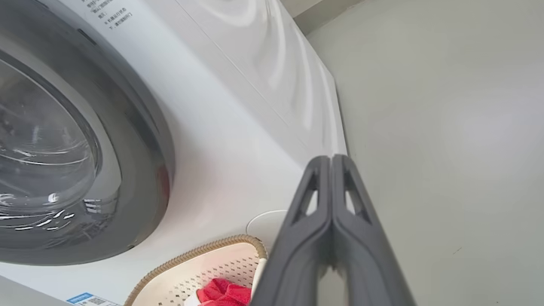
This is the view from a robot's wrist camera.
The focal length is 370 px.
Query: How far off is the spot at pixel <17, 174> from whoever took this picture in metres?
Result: 0.608
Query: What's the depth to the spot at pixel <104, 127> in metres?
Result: 0.468
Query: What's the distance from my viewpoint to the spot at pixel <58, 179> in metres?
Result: 0.604
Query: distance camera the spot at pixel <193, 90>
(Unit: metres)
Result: 0.448
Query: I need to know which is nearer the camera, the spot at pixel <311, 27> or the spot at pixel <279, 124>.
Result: spot at pixel <279, 124>
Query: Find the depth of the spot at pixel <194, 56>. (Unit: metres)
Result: 0.420
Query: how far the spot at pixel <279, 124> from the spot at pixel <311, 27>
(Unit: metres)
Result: 0.869
